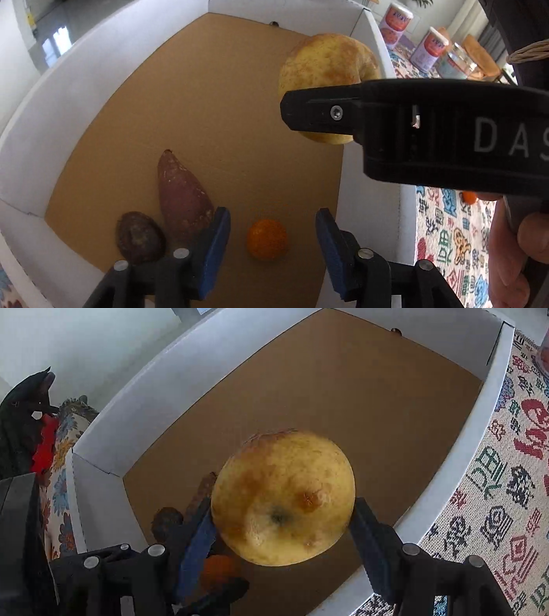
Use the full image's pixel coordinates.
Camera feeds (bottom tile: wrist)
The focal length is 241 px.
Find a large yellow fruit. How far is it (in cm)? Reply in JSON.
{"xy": [283, 498], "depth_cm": 9.7}
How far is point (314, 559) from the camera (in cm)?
19.0
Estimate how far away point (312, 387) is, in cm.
28.2
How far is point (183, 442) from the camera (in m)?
0.293
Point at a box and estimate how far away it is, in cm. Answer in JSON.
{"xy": [200, 336], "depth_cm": 26.5}
